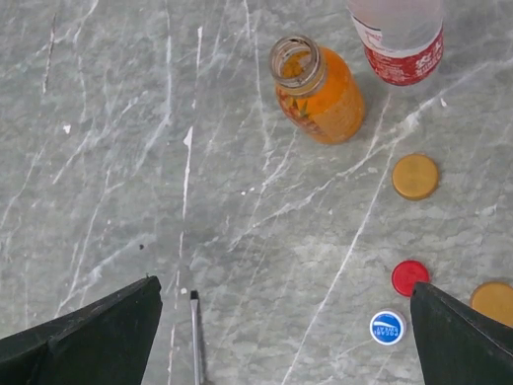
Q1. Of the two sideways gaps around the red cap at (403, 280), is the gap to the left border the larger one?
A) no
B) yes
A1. B

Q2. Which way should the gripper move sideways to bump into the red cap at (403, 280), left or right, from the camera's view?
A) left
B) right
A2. B

